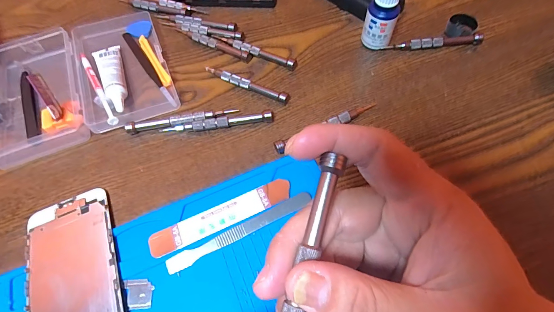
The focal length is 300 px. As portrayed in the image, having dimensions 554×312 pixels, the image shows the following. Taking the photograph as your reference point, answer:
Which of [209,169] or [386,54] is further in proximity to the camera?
[386,54]

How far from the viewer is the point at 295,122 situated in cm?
28.6

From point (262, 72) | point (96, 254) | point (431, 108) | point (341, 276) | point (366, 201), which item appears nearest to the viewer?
point (341, 276)

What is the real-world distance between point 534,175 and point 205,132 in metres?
0.285

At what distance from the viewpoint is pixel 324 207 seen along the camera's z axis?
12.9cm

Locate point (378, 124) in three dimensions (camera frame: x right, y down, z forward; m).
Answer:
(0.095, -0.029, 0.279)

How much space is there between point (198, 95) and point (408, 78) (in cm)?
21.3

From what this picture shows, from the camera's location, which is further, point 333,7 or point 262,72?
point 333,7

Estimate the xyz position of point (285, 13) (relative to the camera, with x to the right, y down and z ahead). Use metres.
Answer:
(0.010, -0.169, 0.358)

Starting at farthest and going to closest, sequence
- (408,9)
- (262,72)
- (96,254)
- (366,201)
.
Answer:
(408,9)
(262,72)
(96,254)
(366,201)

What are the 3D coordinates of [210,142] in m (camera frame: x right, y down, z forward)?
(-0.062, -0.013, 0.281)

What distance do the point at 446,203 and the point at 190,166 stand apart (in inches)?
8.20

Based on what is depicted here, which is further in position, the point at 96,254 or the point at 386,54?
the point at 386,54

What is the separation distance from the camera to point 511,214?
0.234m

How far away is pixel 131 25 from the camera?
13.81 inches

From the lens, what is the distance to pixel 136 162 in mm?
272

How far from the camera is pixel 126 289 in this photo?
22.0cm

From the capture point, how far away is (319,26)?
34.4 cm

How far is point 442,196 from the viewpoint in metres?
0.118

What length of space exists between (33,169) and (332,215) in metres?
0.286

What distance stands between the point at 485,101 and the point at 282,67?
7.84 inches

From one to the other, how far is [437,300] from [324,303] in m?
0.042

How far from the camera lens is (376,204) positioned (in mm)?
138
